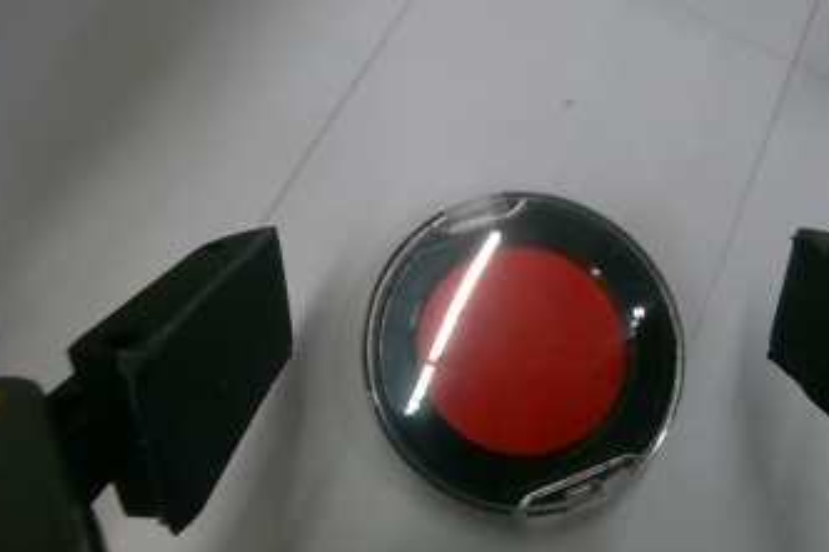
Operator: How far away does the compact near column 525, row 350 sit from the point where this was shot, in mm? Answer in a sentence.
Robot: The compact near column 525, row 350 sits 105 mm from the camera.
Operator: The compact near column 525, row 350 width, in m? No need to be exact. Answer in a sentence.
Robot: The real-world width of the compact near column 525, row 350 is close to 0.06 m.
